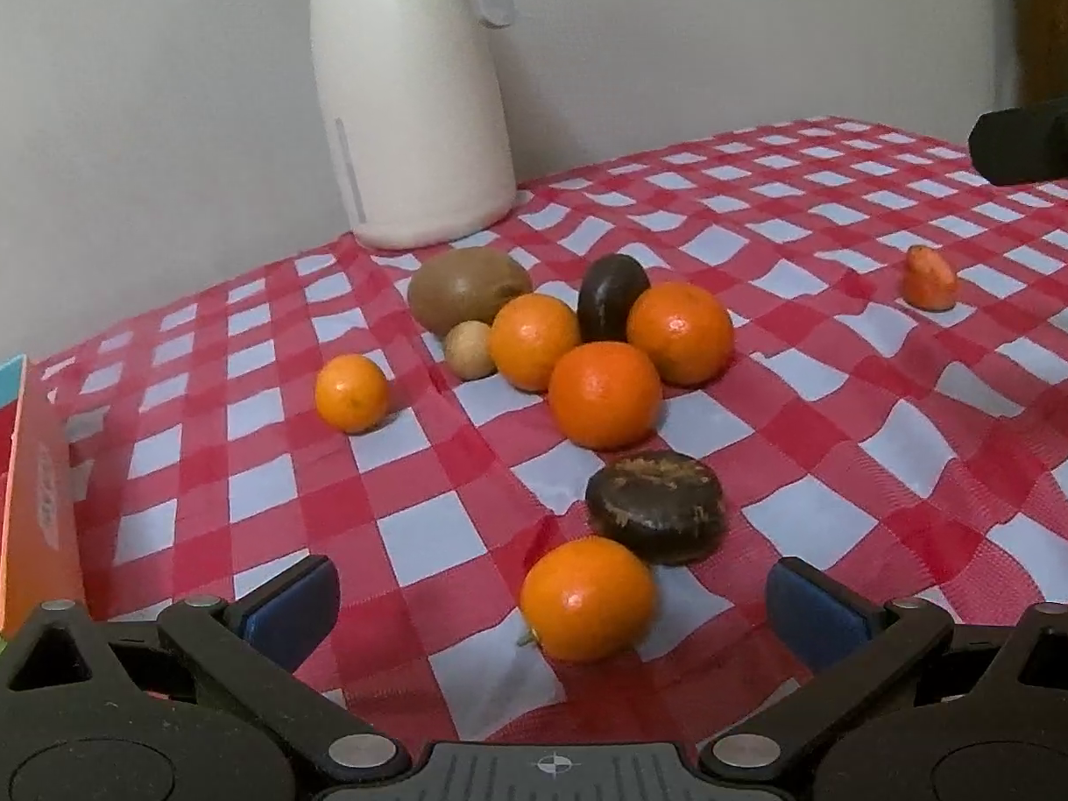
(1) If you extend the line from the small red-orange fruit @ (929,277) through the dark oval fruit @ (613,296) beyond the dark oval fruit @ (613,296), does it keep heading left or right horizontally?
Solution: Left
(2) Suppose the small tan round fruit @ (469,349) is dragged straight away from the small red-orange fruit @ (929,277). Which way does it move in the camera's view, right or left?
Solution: Left
